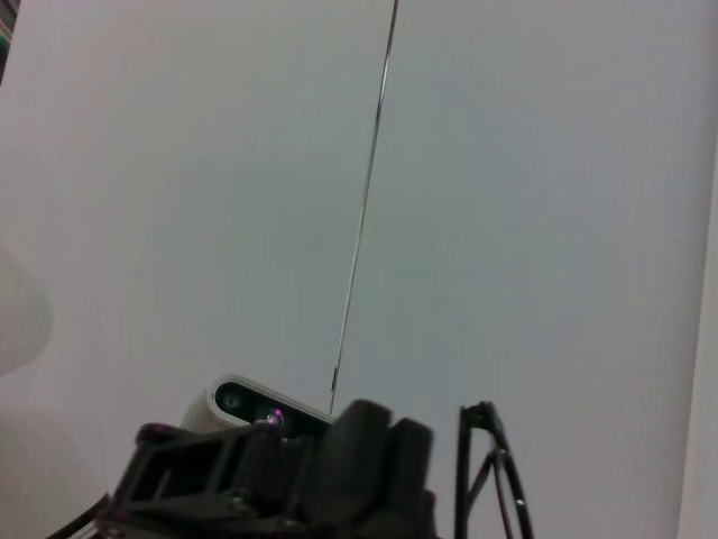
Camera-to-point [40, 21] range? (in mm) Return JSON.
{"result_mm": 696}

depth from camera for point [237, 185]
(in mm) Return JSON.
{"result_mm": 686}

What is the depth value of point [101, 399]? (in mm) Return JSON.
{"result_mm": 652}

Is point [83, 67] in excess of 1000 mm from the lens? Return JSON.
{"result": false}

Tell me the distance from the viewpoint to point [141, 40]. (in mm) Return JSON.
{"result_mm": 696}

How much distance separates the camera from point [513, 126]? (in mm) Return JSON.
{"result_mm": 696}

What's the range from the camera to point [221, 370]? (in mm) Return JSON.
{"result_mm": 659}

